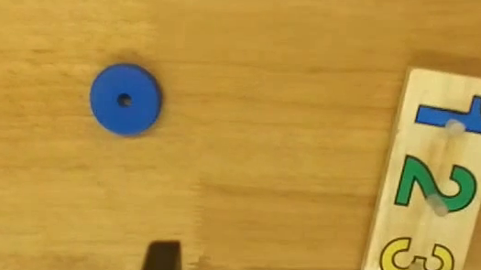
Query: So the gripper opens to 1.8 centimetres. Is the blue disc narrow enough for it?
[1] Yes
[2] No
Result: 2
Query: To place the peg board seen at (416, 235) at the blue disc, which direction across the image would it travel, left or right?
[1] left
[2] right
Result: 1
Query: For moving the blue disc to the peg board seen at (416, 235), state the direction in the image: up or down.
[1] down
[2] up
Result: 1
